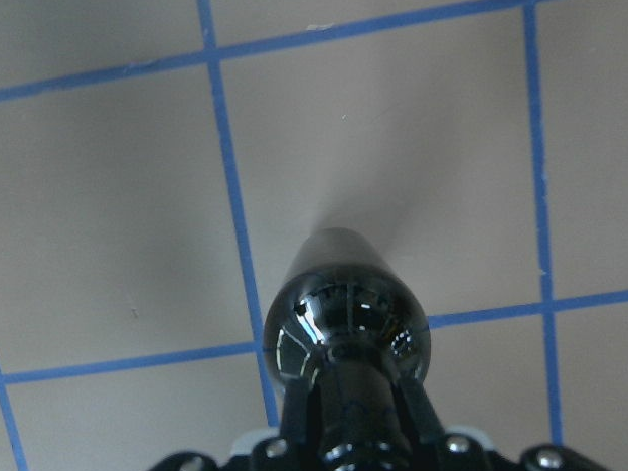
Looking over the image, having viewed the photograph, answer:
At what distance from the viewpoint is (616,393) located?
0.386m

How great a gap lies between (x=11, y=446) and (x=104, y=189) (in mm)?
259

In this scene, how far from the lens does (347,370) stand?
15.1cm

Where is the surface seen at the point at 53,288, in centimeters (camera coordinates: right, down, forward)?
(-22.3, 4.5, 40.2)

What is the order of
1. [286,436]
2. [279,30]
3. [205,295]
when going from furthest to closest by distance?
[205,295], [279,30], [286,436]

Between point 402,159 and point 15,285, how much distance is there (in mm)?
344

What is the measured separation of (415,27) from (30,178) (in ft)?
1.088

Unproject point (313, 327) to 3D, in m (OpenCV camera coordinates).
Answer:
(0.000, 0.036, 0.181)

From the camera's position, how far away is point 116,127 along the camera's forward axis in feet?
1.233

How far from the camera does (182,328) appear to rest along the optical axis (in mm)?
400

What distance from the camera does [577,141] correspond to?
13.94 inches

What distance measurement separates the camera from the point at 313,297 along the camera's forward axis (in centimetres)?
18.9

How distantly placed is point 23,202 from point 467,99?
0.370 metres

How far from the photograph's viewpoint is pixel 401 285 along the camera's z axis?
0.660 feet

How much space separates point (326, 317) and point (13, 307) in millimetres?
350

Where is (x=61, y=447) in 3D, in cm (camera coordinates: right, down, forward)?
(-23.0, 19.4, 42.7)

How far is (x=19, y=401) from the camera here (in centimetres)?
42.2

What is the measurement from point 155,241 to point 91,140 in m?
0.096

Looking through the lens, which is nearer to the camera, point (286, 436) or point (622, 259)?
point (286, 436)

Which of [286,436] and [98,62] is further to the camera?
[98,62]

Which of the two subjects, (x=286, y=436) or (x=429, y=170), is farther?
(x=429, y=170)

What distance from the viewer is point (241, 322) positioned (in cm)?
39.6

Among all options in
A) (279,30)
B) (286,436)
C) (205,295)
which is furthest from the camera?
(205,295)
